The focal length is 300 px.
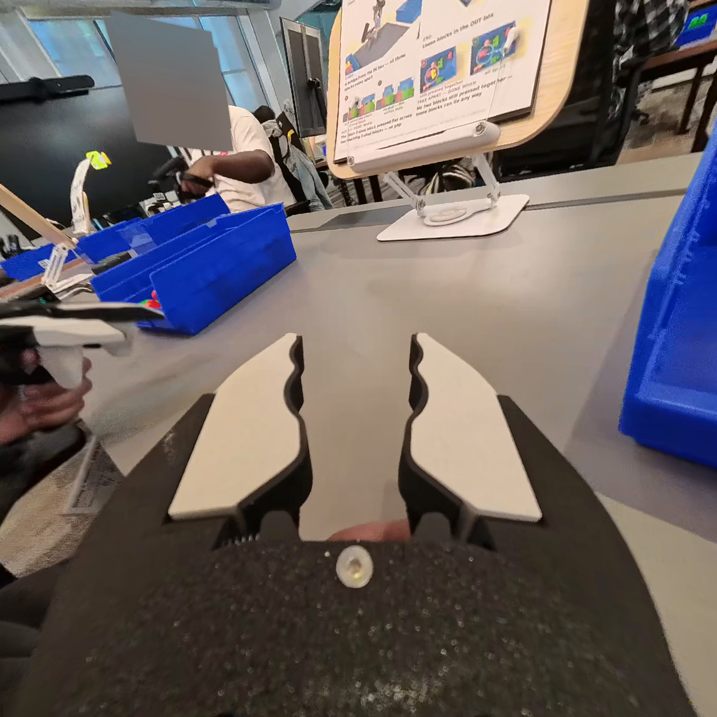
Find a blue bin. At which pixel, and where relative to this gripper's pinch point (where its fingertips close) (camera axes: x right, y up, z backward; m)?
[201, 267], offset (-0.228, 0.123, -0.296)

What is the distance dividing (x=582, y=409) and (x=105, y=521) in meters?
0.23

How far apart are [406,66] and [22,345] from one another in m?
0.52

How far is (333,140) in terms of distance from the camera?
485 mm

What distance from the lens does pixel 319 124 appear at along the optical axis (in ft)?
3.95

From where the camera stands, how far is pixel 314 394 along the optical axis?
272 mm

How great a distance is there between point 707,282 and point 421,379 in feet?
0.98

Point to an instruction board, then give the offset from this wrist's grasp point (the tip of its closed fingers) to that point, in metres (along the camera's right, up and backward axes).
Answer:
[430,77], offset (0.091, 0.342, -0.233)

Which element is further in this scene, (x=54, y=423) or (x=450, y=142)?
(x=450, y=142)

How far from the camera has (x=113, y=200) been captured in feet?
10.47

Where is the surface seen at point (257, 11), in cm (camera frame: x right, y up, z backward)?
(-161.8, 556.0, -481.9)

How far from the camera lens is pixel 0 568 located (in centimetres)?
32.2

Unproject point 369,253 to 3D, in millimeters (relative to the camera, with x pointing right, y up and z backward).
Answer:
(20, 182, -518)

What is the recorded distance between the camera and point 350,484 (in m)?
0.19

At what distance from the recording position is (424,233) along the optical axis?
50.2cm

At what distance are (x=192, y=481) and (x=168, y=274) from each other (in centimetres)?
42.3

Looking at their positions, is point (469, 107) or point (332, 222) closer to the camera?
point (469, 107)

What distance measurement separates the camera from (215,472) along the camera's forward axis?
6.8cm

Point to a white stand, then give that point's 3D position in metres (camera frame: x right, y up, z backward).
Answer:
(454, 221), at (0.158, 0.226, -0.496)

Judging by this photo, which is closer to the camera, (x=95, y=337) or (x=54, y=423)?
(x=95, y=337)
